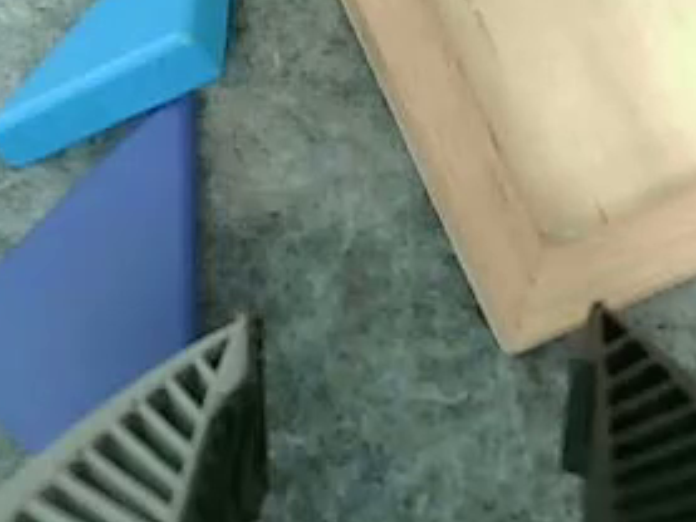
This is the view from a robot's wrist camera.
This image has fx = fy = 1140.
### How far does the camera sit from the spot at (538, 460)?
about 16.0cm

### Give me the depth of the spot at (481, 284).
about 15.3cm

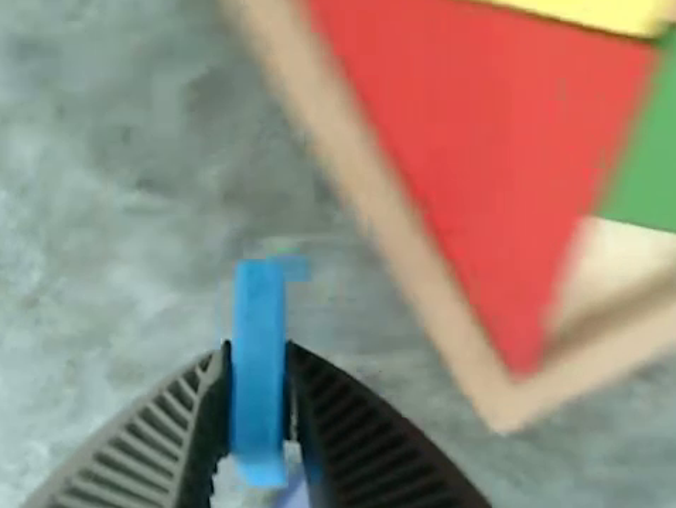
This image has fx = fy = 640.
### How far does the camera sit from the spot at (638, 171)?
about 11.8cm

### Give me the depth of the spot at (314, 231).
about 12.3cm

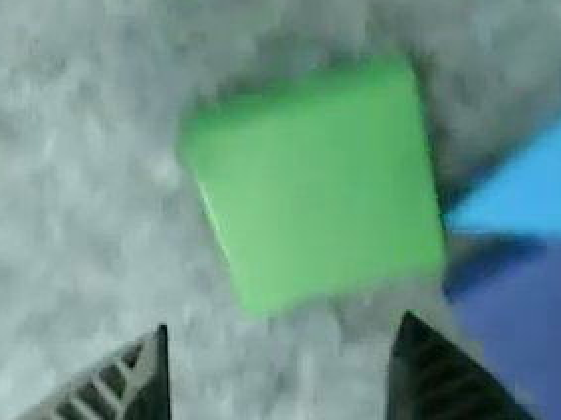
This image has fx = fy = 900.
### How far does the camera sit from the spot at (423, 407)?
about 11.1cm

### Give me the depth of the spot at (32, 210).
about 14.0cm

